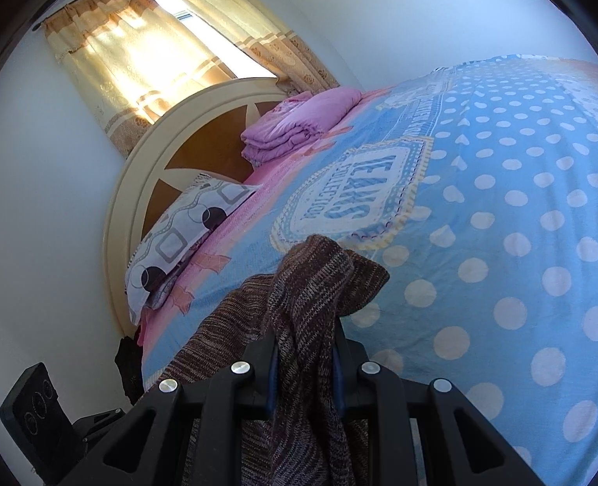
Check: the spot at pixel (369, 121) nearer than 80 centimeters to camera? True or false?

True.

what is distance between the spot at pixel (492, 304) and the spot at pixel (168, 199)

About 111.9 centimeters.

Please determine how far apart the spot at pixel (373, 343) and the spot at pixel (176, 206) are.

About 74.5 centimeters.

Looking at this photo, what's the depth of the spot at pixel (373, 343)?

About 18.8 centimeters.

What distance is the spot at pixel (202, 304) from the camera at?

About 42.5 centimeters.

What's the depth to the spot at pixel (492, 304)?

About 14.2 centimeters.

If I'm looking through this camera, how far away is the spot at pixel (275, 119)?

About 105.3 centimeters.

